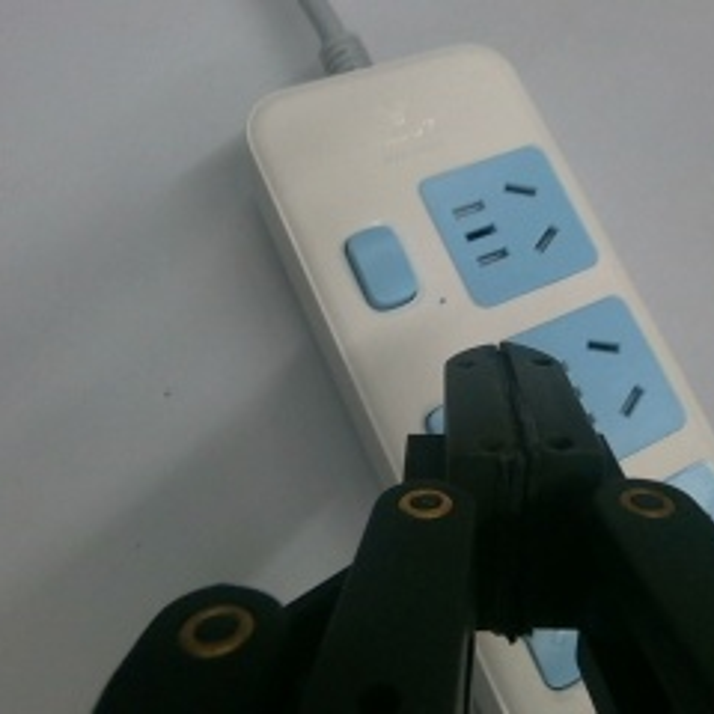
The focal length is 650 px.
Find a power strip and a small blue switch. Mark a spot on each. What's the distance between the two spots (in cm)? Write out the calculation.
Power strip: at (444, 245), depth ~ 14.8 cm
Small blue switch: at (373, 245), depth ~ 14.4 cm
Gap in the image plane ~ 1.6 cm
Depth gap = 14.8 - 14.4 = 0.4 cm
Total distance = sqrt(gap in the image plane**2 + depth gap**2) = sqrt(1.6**2 + 0.4**2) = 1.6 cm
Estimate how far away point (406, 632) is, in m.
0.052
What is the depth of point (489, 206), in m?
0.153
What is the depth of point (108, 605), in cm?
14.0
